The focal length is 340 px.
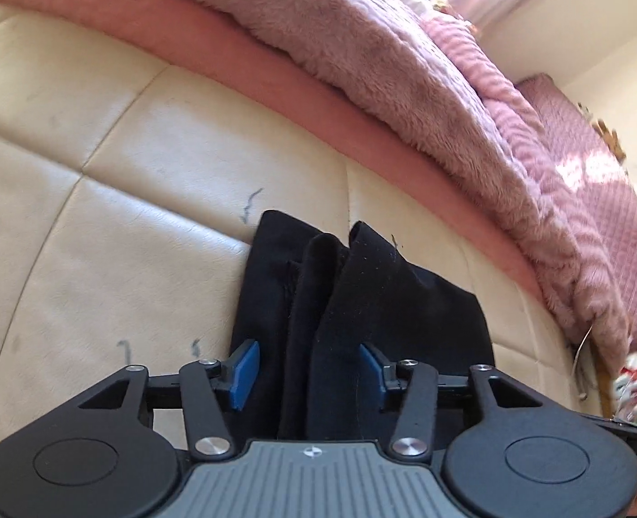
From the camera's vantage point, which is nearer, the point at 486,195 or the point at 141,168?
the point at 141,168

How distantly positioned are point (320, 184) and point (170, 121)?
13.4 centimetres

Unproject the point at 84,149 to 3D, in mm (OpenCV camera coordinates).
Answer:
(-141, -67, 158)

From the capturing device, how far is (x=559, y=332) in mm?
604

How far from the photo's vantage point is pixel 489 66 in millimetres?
1241

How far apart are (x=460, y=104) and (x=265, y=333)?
41.7 cm

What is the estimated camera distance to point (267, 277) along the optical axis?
0.180 m

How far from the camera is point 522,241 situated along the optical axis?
0.571m

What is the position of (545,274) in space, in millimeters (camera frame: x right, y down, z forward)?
(500, 32, 610)

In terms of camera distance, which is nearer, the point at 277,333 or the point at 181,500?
the point at 181,500

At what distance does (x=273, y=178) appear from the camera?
0.246m

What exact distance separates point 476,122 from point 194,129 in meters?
0.388

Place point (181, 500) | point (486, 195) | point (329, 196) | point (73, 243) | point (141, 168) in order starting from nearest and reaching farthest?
1. point (181, 500)
2. point (73, 243)
3. point (141, 168)
4. point (329, 196)
5. point (486, 195)

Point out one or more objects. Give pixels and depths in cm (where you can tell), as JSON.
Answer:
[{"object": "cream leather cushion", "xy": [109, 248], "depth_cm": 14.5}, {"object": "black pants", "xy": [355, 302]}]

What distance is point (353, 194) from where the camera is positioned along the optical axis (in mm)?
305

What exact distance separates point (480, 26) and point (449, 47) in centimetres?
68.7

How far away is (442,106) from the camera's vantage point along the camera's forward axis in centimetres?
40.1

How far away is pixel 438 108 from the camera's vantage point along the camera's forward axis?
40.2 cm
